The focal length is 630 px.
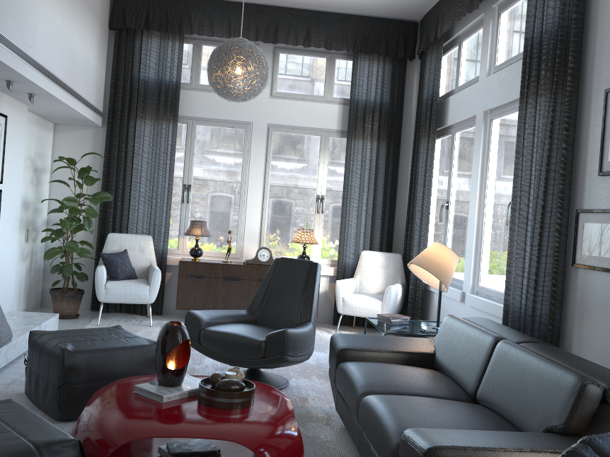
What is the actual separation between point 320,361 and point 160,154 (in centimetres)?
284

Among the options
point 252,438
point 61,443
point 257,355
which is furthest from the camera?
point 257,355

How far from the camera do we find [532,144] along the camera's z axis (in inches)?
157

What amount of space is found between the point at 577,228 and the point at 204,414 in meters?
2.32

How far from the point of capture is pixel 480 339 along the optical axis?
314 cm

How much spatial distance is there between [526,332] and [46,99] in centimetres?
388

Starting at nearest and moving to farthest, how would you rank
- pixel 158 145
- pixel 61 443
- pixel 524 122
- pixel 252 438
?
pixel 61 443 → pixel 252 438 → pixel 524 122 → pixel 158 145

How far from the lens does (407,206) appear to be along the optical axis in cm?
685

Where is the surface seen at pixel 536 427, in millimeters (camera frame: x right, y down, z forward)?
(881, 759, 2415)

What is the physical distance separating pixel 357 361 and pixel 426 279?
3.61 ft

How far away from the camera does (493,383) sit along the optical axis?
2845mm

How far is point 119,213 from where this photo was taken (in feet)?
20.9

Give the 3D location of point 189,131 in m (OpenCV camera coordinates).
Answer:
(-1.21, -1.02, 6.54)

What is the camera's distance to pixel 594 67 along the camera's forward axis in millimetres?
3522

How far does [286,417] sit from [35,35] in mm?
3074

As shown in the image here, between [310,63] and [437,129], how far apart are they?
61.5 inches

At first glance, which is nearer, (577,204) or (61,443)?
(61,443)

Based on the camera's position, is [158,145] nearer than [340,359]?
No

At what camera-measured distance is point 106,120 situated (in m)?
6.45

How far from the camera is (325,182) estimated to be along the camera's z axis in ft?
22.1

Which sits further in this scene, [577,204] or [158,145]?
[158,145]

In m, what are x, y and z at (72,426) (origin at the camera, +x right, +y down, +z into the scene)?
(-1.16, 0.98, 3.12)

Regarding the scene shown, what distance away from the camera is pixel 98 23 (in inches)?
231
